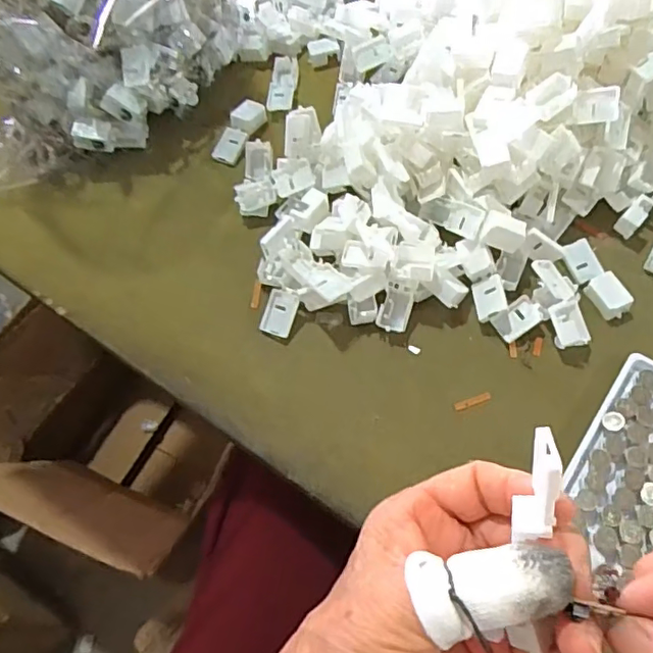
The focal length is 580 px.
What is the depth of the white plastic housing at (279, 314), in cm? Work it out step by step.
Edges: (288, 290), (272, 336)
Actual size ≈ 3.1 cm
Size in pixels = √((288 − 272)² + (336 − 290)²) = 49 px
Depth = focal length × actual size ÷ size in pixels = 580 × 3.1 ÷ 49 = 36.7 cm
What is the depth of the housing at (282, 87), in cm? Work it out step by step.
Edges: (289, 56), (277, 112)
Actual size ≈ 4.5 cm
Size in pixels = √((289 − 277)² + (112 − 56)²) = 57 px
Depth = focal length × actual size ÷ size in pixels = 580 × 4.5 ÷ 57 = 45.8 cm
